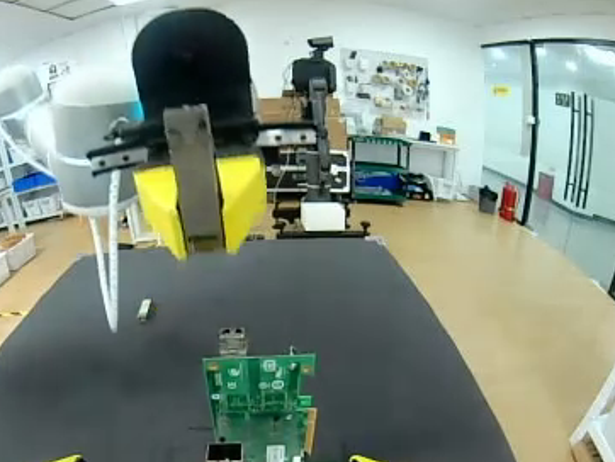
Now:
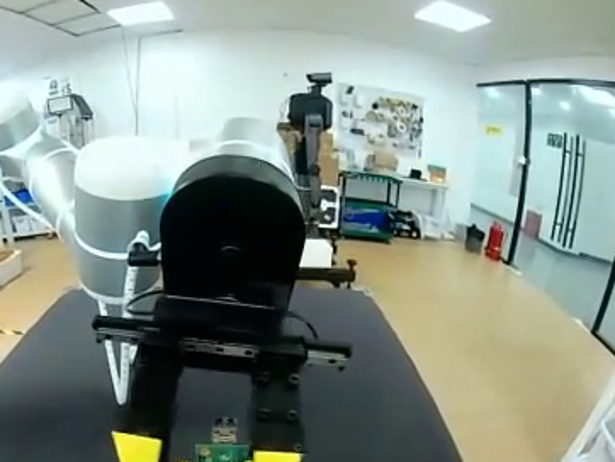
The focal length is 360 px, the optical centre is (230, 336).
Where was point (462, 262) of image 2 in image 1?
[477, 223]
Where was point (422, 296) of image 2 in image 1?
[437, 256]
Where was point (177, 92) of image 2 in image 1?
hidden
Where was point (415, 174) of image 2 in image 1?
[424, 136]
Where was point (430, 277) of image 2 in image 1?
[445, 238]
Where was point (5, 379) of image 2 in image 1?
[17, 344]
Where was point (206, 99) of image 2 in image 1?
hidden
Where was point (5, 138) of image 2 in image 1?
[13, 102]
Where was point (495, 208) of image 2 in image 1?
[506, 169]
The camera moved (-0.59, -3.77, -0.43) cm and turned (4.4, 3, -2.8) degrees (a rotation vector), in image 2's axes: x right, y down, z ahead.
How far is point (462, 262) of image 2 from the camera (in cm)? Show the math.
In image 1: (477, 223)
Lens distortion: too large to triangulate
Depth by eye: about 314.4 cm
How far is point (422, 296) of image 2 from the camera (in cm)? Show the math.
In image 1: (437, 256)
Lens distortion: too large to triangulate
Depth by eye: about 245.4 cm
